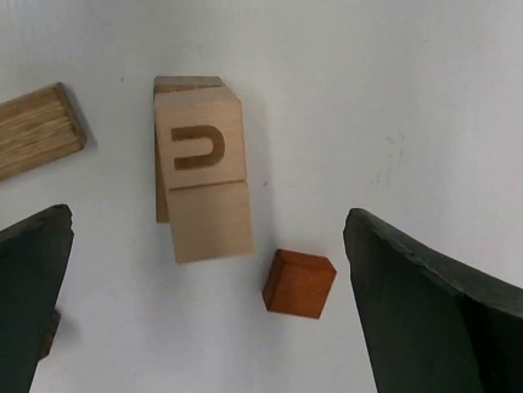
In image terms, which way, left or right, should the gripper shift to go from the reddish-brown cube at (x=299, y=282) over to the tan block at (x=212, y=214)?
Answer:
left
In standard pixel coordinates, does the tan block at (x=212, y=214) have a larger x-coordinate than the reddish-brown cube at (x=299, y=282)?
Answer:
no
